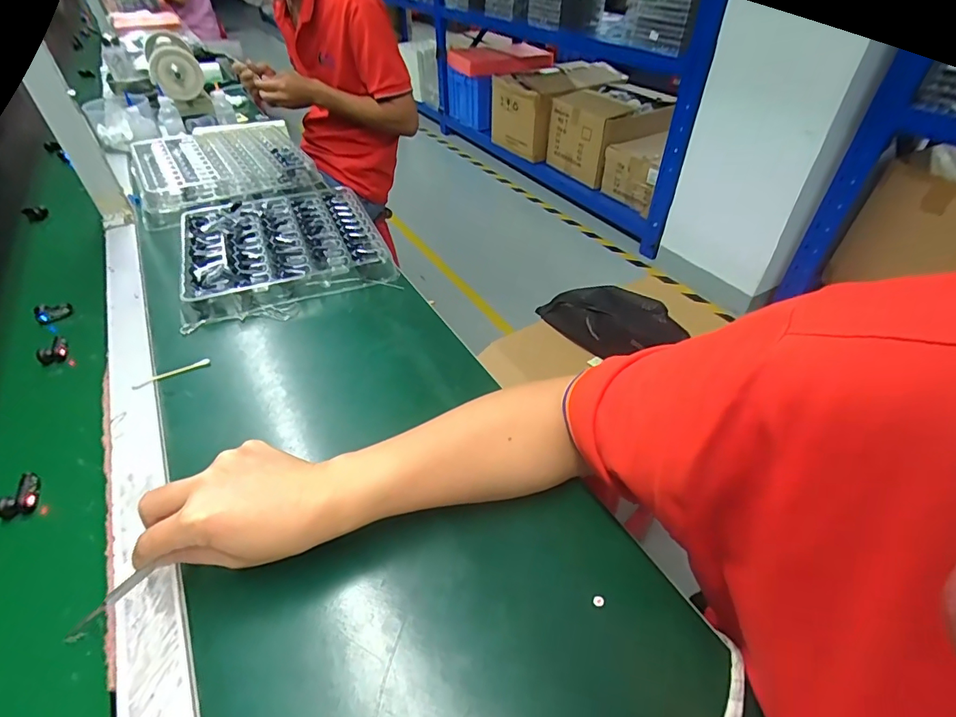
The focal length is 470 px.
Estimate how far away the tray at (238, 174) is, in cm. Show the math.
Edge pixels: (138, 204), (311, 159)
Actual size ≈ 30.9 cm
Apparent size = √((311 − 138)² + (204 − 159)²) = 179 px
Distance from the camera = focal length × actual size ÷ apparent size = 470 × 30.9 ÷ 179 = 81.1 cm
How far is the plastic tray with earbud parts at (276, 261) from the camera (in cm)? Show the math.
Edge pixels: (180, 291), (394, 259)
Actual size ≈ 29.6 cm
Apparent size = √((394 − 180)² + (291 − 259)²) = 216 px
Distance from the camera = focal length × actual size ÷ apparent size = 470 × 29.6 ÷ 216 = 64.4 cm
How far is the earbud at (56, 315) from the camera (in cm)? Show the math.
Edge pixels: (34, 314), (73, 312)
Actual size ≈ 4.6 cm
Apparent size = √((73 − 34)² + (314 − 312)²) = 39 px
Distance from the camera = focal length × actual size ÷ apparent size = 470 × 4.6 ÷ 39 = 55.4 cm
